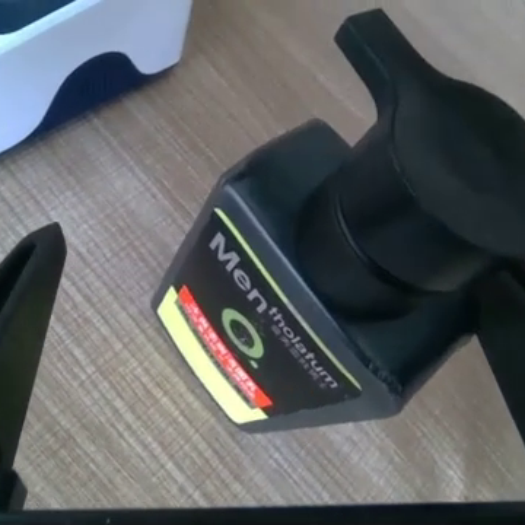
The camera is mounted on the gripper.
[request] Range to the small dark pump bottle? No need to be exact.
[reply] Estimated at 4 inches.
[request] Is the small dark pump bottle's width under 1.1 inches? Reply YES or NO.
[reply] NO.
